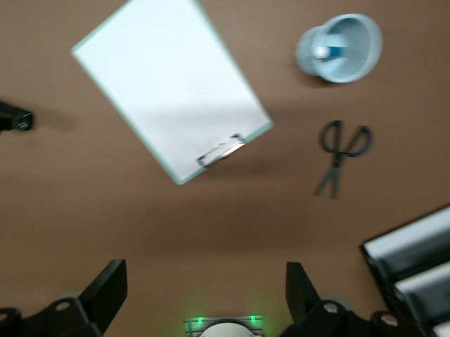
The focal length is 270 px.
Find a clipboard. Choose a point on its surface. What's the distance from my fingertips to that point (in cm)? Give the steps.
Where the fingertips would meet: at (208, 268), depth: about 16.4 cm
Clipboard: at (158, 60), depth: about 47.4 cm
Ahead = object depth - fingertip depth = 47.4 - 16.4 = 31.0 cm
Right of the fingertips: about -10.8 cm
Down from the fingertips: about -25.2 cm
Straight-line distance = sqrt(ahead^2 + right^2 + down^2) = sqrt(31.0^2 + (-10.8)^2 + (-25.2)^2) = 41.4 cm
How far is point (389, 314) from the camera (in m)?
0.098
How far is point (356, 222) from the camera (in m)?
0.591
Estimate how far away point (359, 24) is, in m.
0.390
